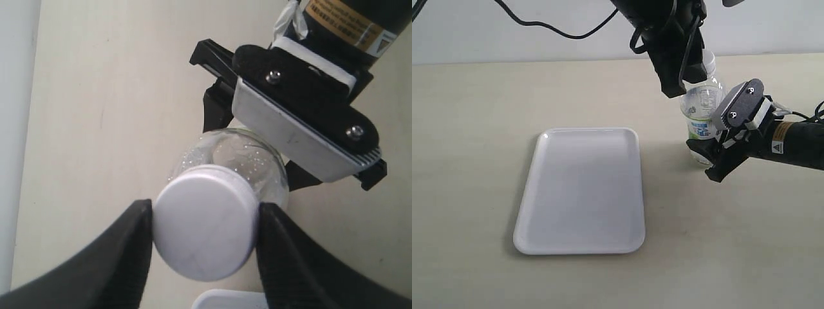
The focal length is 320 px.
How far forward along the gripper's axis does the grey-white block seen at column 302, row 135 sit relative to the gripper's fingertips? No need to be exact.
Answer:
4 centimetres forward.
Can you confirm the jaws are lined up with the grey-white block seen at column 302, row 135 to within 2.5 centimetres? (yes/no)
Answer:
no
